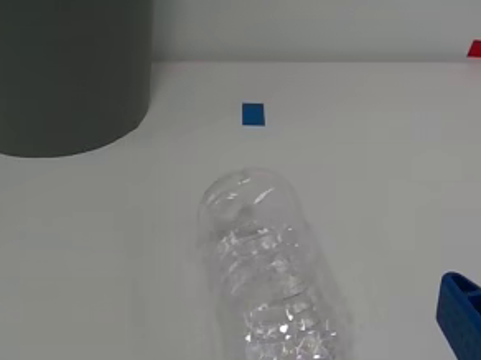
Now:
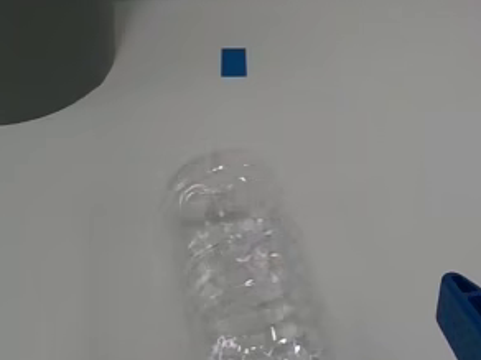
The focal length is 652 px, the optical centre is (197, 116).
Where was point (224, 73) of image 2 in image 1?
[245, 122]
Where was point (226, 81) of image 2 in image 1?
[247, 128]
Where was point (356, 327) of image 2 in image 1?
[364, 322]
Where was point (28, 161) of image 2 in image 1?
[73, 187]
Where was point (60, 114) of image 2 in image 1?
[100, 151]
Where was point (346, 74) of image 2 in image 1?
[353, 126]
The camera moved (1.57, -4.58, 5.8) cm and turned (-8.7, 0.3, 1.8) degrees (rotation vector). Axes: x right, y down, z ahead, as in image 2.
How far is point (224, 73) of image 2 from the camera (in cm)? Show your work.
In image 1: (245, 122)
Lens distortion: small
Without the rotation = (245, 122) rotated by (8.7, -0.3, -1.8) degrees = (241, 21)
Disparity in y = 21 - 73 = -52 px
Pixels from centre = 21 - 116 = -95 px
Depth = (focal length * move down - pixels from centre * move ahead) / disparity = (652 * (-4.58) - (-95) * 5.8) / (-52) = (-2986.16 - (-551)) / (-52) = -2435.16 / (-52) = 46.8 cm
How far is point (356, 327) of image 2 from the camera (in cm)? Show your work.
In image 1: (364, 322)
Lens distortion: small
Without the rotation = (364, 322) rotated by (8.7, -0.3, -1.8) degrees = (359, 212)
Disparity in y = 212 - 327 = -115 px
Pixels from centre = 212 - 116 = 96 px
Depth = (focal length * move down - pixels from centre * move ahead) / disparity = (652 * (-4.58) - 96 * 5.8) / (-115) = (-2986.16 - 556.8) / (-115) = -3542.96 / (-115) = 30.8 cm
